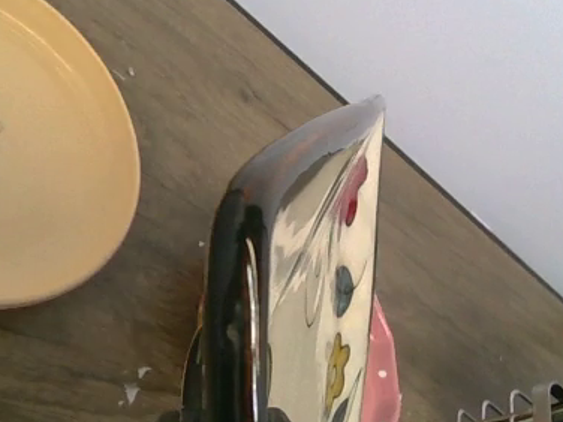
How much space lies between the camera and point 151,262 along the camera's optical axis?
1.264 ft

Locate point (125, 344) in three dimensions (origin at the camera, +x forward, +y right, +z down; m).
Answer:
(0.348, -0.095, 0.082)

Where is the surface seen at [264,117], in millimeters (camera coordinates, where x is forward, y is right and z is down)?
(533, -16, -84)

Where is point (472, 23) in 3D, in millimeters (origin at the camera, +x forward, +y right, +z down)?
(590, 182, -181)

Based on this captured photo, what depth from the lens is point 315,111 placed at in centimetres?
59.8

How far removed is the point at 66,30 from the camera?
13.95 inches

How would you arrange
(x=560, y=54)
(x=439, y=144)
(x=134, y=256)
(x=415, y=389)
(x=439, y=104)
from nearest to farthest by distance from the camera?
(x=134, y=256)
(x=415, y=389)
(x=560, y=54)
(x=439, y=104)
(x=439, y=144)

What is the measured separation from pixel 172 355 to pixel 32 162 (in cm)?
14.9

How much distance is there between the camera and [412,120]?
0.698 m

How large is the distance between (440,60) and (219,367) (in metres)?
0.598

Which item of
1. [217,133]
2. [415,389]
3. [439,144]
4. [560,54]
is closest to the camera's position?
[217,133]

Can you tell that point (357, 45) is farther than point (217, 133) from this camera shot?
Yes

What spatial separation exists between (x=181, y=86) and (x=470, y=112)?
35.8 cm

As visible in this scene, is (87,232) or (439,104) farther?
(439,104)

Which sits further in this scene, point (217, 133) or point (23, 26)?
point (217, 133)

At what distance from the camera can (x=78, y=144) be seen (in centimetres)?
35.3

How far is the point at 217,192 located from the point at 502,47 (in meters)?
0.341

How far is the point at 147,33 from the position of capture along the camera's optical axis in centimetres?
46.0

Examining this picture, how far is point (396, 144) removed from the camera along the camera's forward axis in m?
0.732

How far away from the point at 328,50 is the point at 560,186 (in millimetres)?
353

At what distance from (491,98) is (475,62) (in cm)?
5.6

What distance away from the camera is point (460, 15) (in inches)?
22.95

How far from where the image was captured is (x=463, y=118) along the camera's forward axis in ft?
2.260
